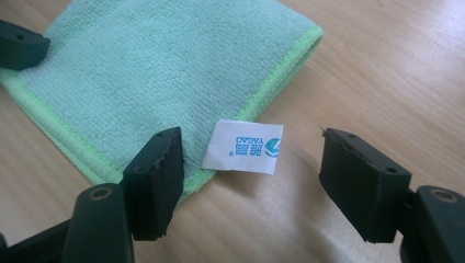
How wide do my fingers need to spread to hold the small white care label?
About 1.0 inches.
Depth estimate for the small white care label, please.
The camera is 3.5 inches from the small white care label.
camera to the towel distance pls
Looks like 4.3 inches.
